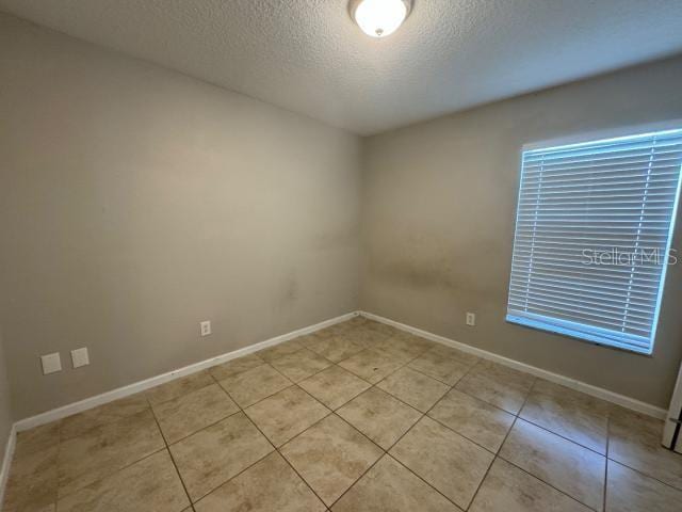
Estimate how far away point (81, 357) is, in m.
1.703
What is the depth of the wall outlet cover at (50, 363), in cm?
161.6
